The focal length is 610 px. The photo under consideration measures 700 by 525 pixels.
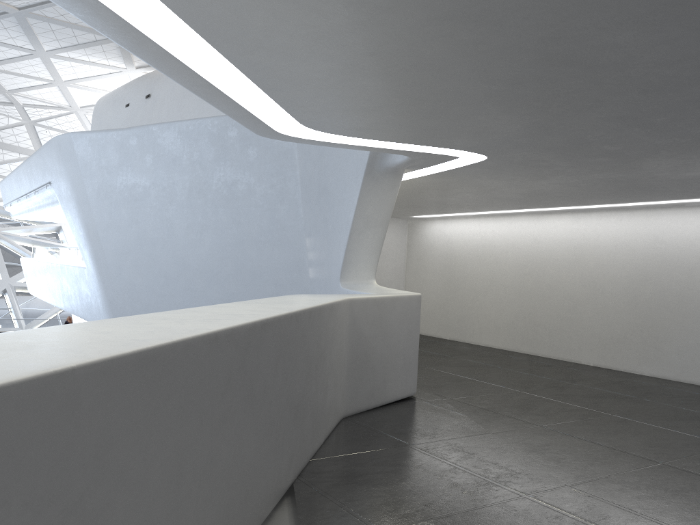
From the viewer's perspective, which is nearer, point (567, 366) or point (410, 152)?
point (410, 152)

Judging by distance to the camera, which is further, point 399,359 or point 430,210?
point 430,210

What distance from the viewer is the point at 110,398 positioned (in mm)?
2585

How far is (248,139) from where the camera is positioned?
15056 mm

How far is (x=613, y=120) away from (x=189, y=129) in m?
12.0

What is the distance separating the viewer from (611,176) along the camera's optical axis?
33.6ft

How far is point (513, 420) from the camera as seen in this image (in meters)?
8.81

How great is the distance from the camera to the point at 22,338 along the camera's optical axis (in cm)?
295

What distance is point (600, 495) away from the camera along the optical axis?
234 inches

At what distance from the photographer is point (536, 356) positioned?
16.1 meters

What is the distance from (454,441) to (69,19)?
32727 mm

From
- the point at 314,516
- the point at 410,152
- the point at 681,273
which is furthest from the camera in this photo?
the point at 681,273

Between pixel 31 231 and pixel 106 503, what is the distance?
46.4 metres

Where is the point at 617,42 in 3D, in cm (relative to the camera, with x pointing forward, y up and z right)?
(451, 163, 199)

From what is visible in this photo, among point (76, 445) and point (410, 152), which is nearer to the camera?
point (76, 445)

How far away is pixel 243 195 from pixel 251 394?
438 inches

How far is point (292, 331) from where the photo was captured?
218 inches

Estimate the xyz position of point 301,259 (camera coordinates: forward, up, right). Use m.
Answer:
(14.14, 0.07, -1.12)

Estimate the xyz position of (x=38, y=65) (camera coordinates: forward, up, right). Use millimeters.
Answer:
(37126, 12036, -19069)

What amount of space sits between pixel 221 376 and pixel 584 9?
10.9 feet

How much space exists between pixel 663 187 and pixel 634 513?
288 inches

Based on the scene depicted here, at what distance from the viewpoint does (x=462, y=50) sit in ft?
15.4

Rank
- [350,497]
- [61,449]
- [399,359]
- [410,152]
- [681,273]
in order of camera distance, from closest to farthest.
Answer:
[61,449] → [350,497] → [410,152] → [399,359] → [681,273]
